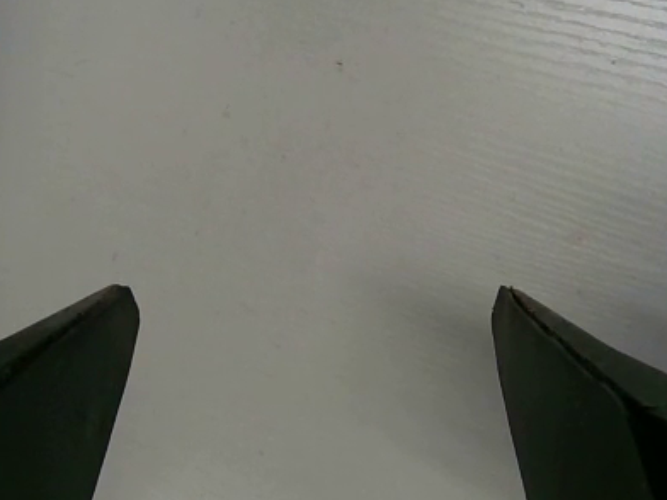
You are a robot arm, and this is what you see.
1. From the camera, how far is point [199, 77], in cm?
34.4 centimeters
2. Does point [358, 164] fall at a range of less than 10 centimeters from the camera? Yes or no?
No
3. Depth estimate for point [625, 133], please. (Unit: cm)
24.2 centimeters
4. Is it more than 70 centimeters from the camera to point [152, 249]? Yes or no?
No
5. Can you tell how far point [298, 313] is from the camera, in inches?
13.2 inches
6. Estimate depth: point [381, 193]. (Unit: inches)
11.8 inches
